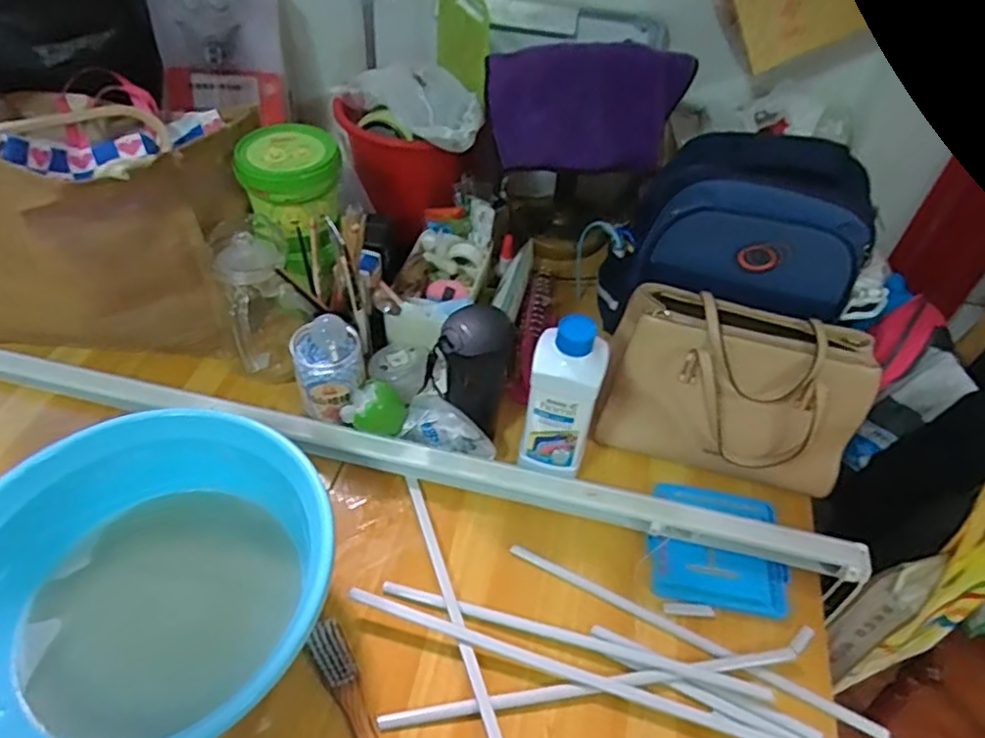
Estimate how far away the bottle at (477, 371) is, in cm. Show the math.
Endpoints: (495, 306), (464, 414)
Actual size ≈ 14.0 cm
Size in the image = √((495 − 464)² + (414 − 306)²) = 112 px
Focal length ≈ 660 px
Distance from the camera = focal length × actual size ÷ size in the image = 660 × 14.0 ÷ 112 = 82.5 cm
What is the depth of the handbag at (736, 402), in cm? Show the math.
Endpoints: (608, 341), (870, 407)
Actual size ≈ 33.6 cm
Size in the image = √((870 − 608)² + (407 − 341)²) = 270 px
Distance from the camera = focal length × actual size ÷ size in the image = 660 × 33.6 ÷ 270 = 82.1 cm
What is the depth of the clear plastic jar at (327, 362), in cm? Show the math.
Endpoints: (316, 316), (340, 424)
Actual size ≈ 14.0 cm
Size in the image = √((340 − 316)² + (424 − 316)²) = 111 px
Distance from the camera = focal length × actual size ÷ size in the image = 660 × 14.0 ÷ 111 = 83.2 cm
